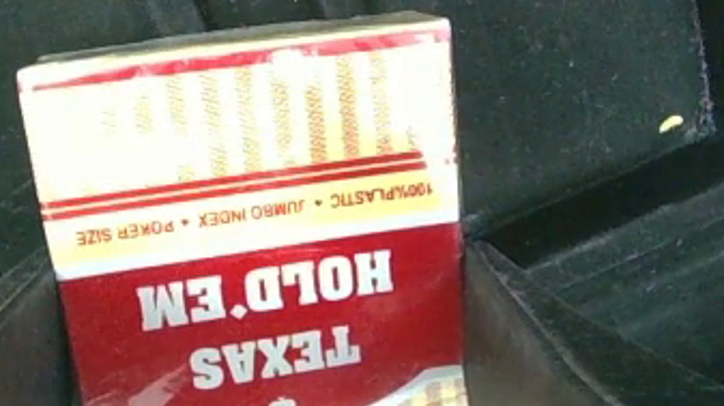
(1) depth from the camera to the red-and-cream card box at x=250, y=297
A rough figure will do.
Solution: 5 inches or so.
